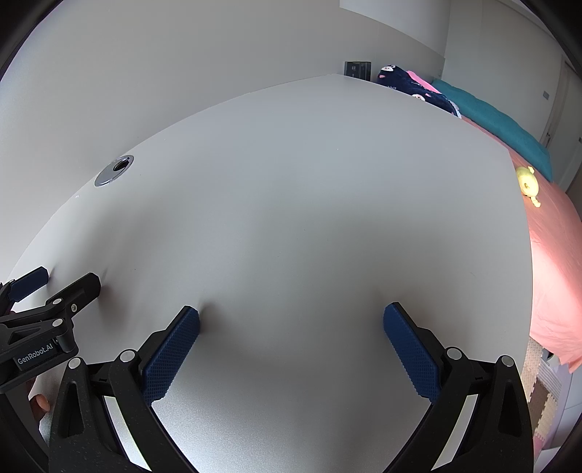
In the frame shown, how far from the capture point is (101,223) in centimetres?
15.7

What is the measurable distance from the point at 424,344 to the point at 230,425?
0.093 metres

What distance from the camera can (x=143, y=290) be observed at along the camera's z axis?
0.119m

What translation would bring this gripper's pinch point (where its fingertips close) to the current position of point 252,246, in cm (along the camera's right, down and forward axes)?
(-2.5, -3.6, 0.9)

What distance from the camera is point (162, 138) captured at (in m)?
0.251

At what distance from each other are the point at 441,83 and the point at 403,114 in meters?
1.916

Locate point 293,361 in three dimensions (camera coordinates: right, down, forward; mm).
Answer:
(1, 56, 98)

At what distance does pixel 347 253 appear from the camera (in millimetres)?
134

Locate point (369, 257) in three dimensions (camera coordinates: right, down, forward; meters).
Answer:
(0.048, 0.008, 0.132)

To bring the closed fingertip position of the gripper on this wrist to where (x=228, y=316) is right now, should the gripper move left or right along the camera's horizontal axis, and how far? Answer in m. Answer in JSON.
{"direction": "left", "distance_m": 0.034}

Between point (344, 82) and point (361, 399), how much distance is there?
57.0 cm

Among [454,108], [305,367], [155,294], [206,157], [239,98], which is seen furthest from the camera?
[454,108]

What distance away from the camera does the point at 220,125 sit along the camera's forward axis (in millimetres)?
254

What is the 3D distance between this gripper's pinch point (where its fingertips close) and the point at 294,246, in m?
0.036

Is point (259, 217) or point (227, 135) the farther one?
point (227, 135)

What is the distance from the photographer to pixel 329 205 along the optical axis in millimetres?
159

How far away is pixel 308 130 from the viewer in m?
0.233

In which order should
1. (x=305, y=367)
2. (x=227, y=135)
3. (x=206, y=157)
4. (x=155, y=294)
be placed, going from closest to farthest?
(x=305, y=367) → (x=155, y=294) → (x=206, y=157) → (x=227, y=135)

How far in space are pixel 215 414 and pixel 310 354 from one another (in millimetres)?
58

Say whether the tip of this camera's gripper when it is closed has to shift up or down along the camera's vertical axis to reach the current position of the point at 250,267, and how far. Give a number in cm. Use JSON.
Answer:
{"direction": "up", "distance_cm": 2.3}

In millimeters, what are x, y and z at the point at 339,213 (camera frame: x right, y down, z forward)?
(34, -23, 154)

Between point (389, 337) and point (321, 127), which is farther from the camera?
point (321, 127)

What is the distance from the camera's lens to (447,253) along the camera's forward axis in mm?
133

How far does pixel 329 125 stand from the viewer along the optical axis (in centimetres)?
24.4

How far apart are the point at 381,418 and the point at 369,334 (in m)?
0.047

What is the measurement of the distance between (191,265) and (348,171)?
0.147 meters

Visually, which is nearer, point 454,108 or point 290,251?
point 290,251
